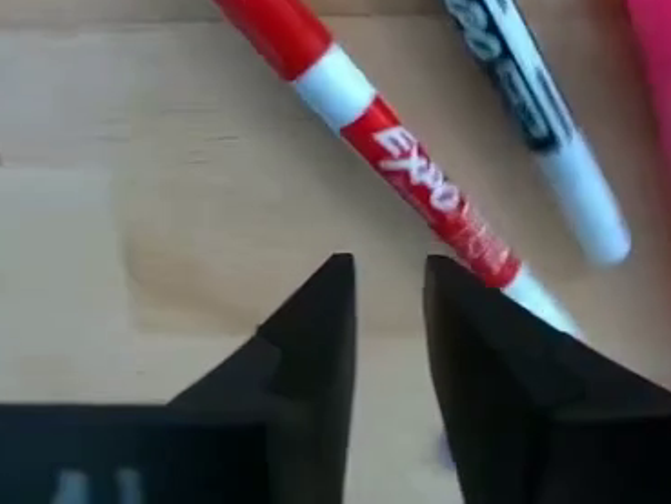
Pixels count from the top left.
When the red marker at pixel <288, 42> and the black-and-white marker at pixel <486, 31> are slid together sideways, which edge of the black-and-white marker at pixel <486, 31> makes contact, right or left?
left
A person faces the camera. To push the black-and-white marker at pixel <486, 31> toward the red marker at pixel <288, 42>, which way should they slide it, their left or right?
right
